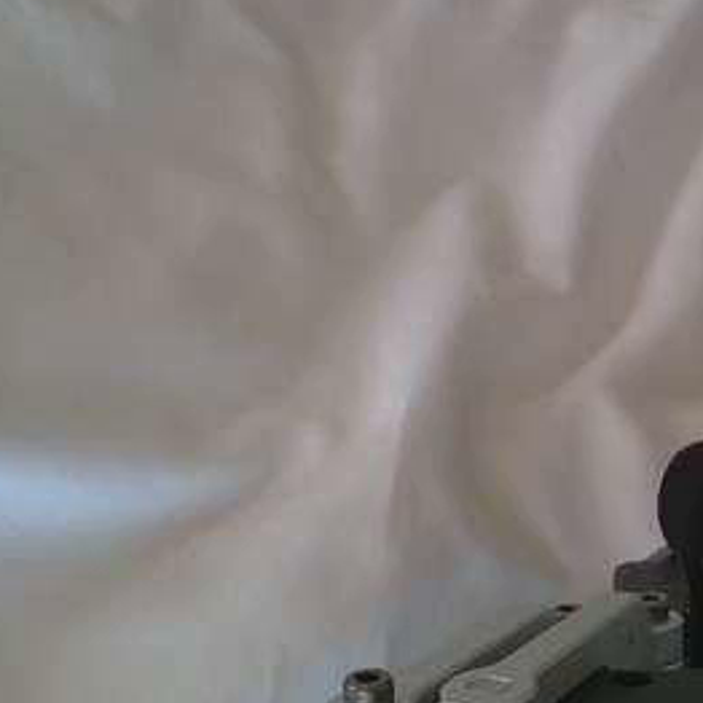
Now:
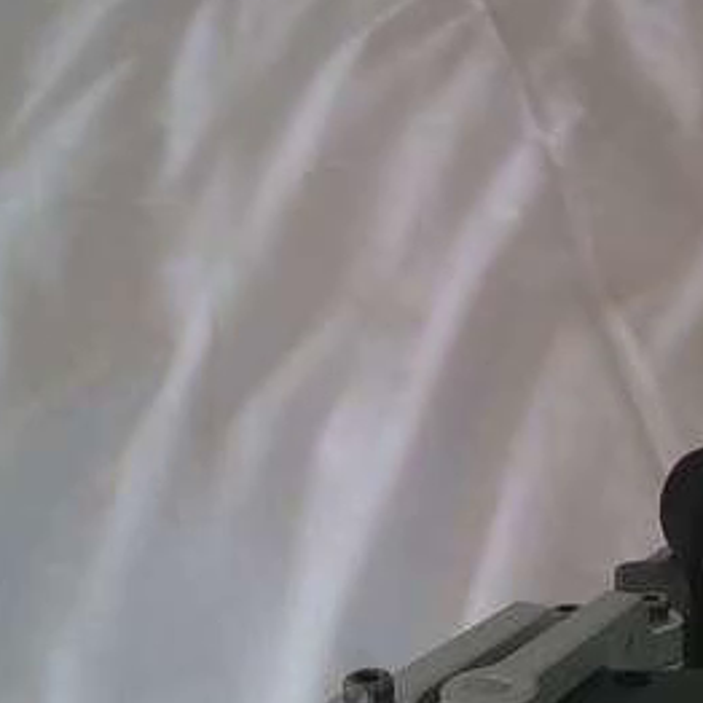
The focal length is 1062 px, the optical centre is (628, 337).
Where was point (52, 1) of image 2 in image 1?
out of view
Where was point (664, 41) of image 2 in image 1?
out of view
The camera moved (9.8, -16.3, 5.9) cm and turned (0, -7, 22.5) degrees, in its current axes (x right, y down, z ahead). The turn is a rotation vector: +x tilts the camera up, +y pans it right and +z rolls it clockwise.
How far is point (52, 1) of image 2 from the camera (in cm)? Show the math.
Match in image 1: out of view, so can't triangulate
Depth ≈ 78.0 cm
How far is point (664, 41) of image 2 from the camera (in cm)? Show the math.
Match in image 1: out of view, so can't triangulate
Depth ≈ 75.0 cm
